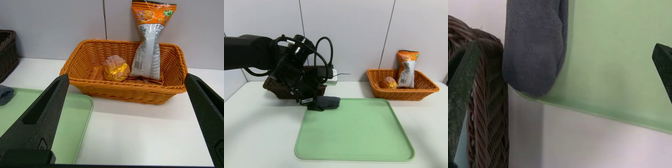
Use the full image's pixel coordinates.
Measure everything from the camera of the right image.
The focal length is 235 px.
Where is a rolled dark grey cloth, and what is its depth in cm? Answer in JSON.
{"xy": [536, 20], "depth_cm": 19.9}
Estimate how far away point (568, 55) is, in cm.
24.4
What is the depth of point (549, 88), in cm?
22.6
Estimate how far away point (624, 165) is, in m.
0.24
